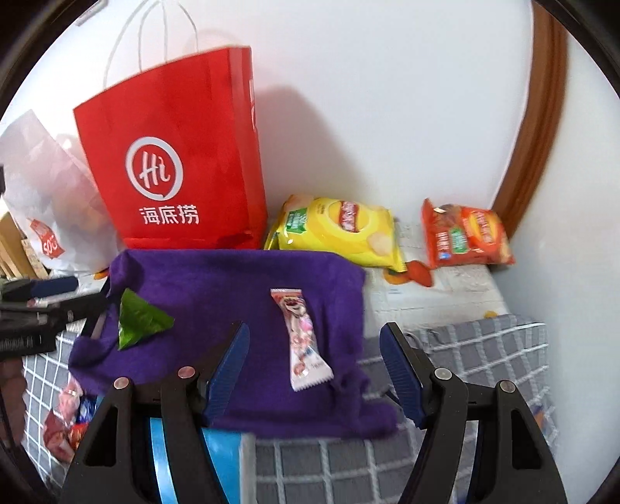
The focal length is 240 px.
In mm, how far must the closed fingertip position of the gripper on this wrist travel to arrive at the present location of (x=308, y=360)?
92

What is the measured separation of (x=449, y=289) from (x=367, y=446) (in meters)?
0.242

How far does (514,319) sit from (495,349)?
0.073 metres

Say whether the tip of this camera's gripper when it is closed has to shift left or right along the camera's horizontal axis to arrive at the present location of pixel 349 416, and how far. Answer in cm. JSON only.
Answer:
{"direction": "right", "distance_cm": 2.7}

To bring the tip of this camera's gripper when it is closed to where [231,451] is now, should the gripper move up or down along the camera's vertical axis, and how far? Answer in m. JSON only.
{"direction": "down", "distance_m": 0.095}

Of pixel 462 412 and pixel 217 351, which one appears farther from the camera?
pixel 217 351

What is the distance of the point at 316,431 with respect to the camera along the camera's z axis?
0.507 ft

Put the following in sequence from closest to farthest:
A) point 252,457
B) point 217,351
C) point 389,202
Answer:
point 217,351, point 252,457, point 389,202

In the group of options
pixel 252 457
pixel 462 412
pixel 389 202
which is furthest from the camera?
pixel 389 202

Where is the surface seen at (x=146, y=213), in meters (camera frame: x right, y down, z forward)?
(-0.219, -0.066, 0.250)

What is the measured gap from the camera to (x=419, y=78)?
239 millimetres

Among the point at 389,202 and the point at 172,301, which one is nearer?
the point at 172,301

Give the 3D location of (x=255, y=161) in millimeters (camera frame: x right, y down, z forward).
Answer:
(-75, -129, 275)

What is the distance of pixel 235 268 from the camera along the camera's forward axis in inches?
11.51

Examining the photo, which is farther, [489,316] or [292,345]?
[489,316]

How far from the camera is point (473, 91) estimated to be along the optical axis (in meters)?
0.239

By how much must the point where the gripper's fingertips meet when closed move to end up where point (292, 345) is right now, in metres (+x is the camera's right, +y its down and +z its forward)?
(-0.022, 0.042, 0.094)

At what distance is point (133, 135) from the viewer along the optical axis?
171 millimetres

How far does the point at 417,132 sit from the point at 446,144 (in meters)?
0.060

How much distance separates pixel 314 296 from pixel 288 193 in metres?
0.183

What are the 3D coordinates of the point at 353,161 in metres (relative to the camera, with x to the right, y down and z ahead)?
(0.060, -0.156, 0.340)

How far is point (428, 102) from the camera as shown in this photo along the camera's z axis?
0.873 feet

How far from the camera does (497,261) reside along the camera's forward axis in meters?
0.334

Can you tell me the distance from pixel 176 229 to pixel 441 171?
41.9 cm

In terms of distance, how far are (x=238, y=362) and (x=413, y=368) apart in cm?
6.9

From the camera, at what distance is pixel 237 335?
96 millimetres

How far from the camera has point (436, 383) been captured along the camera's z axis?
0.066 m
